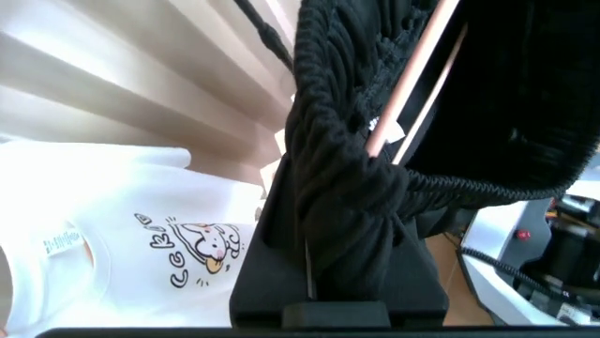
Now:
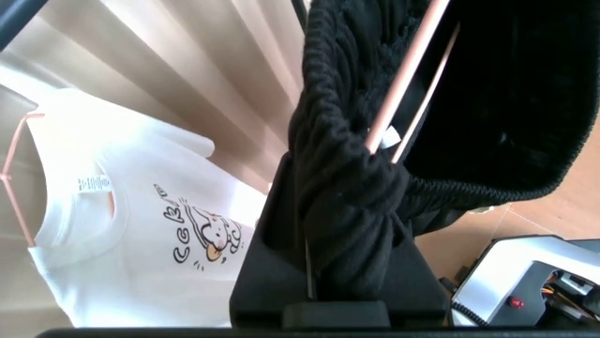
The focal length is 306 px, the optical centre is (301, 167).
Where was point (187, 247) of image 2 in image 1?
[184, 270]
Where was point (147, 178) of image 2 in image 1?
[125, 210]
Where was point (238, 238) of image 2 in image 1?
[237, 242]
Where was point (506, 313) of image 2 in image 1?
[514, 246]
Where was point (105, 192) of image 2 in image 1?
[78, 245]
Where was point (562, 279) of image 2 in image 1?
[563, 200]
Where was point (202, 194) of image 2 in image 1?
[189, 207]
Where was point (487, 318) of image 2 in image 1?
[497, 256]
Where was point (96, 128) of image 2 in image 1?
[53, 177]
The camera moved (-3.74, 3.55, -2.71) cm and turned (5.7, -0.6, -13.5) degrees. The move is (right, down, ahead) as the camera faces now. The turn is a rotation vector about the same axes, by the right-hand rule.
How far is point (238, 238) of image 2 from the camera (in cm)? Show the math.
Same point in image 1: (237, 242)
Lens distortion: small
Corrected for the turn = (237, 242) rotated by (-5.7, 0.6, 13.5) degrees = (219, 257)
Shift in x = 219 − 238 = -19 px
Pixels from centre = 219 − 301 = -82 px
Depth = (focal length × move right − pixels from centre × move ahead) ÷ shift = (306 × (-3.74) − (-82) × (-2.71)) ÷ (-19) = (-1144.44 − 222.22) ÷ (-19) = -1366.66 ÷ (-19) = 71.9 cm
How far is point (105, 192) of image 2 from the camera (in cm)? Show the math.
Same point in image 1: (78, 245)
Lens distortion: small
Corrected for the turn = (78, 245) rotated by (-5.7, 0.6, 13.5) degrees = (62, 222)
Shift in x = 62 − 105 = -43 px
Pixels from centre = 62 − 301 = -239 px
Depth = (focal length × move right − pixels from centre × move ahead) ÷ shift = (306 × (-3.74) − (-239) × (-2.71)) ÷ (-43) = (-1144.44 − 647.69) ÷ (-43) = -1792.13 ÷ (-43) = 41.7 cm
